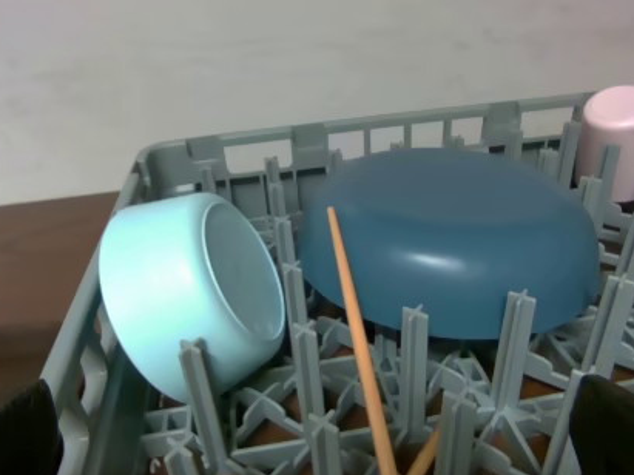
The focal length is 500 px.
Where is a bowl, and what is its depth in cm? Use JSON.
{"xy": [190, 286], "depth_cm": 23.3}
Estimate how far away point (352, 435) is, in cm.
26.8
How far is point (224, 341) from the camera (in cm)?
23.7
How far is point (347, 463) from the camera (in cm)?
25.8
